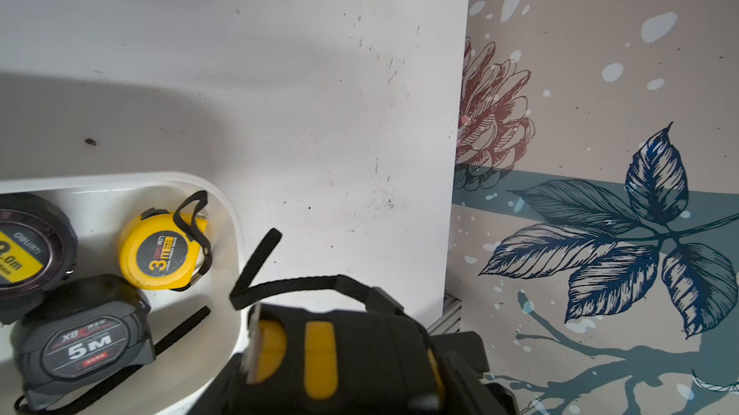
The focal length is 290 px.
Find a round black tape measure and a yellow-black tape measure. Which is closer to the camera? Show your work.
Round black tape measure: pixel (83, 335), depth ≈ 18.5 cm
Yellow-black tape measure: pixel (163, 241), depth ≈ 22.0 cm
Depths: 18.5 < 22.0
Closer to the camera: round black tape measure
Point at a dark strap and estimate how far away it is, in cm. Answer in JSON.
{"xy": [106, 385], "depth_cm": 21.0}
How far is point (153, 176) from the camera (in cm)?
17.7
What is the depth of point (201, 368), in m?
0.23
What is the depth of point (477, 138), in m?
0.60
